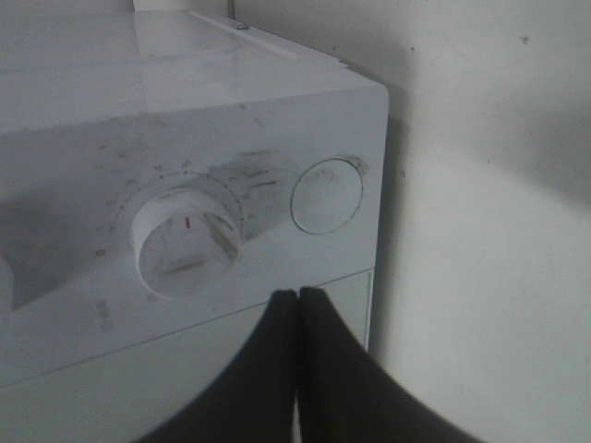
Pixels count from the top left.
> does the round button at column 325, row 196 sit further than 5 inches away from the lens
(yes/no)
yes
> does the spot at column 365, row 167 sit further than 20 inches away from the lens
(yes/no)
no
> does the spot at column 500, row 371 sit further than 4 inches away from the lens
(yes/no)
yes
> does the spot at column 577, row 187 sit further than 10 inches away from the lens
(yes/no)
no
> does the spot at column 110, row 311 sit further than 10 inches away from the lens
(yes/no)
no
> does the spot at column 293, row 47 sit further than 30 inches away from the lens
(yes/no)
no
